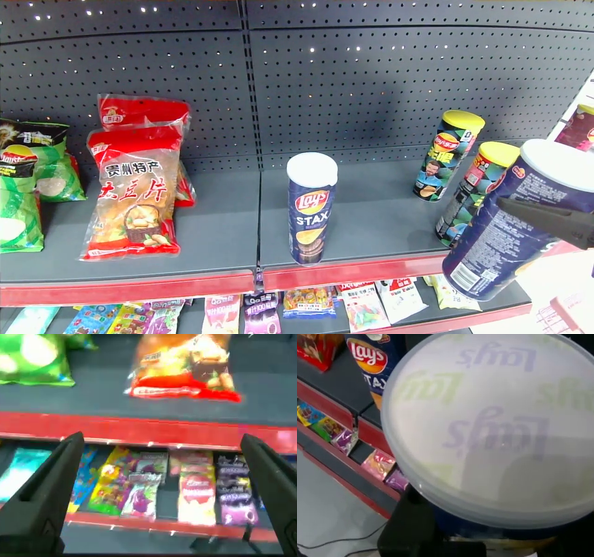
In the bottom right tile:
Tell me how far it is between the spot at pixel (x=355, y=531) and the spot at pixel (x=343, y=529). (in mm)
74
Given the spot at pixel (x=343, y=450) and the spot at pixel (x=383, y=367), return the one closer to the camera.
spot at pixel (x=383, y=367)
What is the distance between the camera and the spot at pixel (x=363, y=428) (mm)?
441
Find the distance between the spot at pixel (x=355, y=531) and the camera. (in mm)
1271
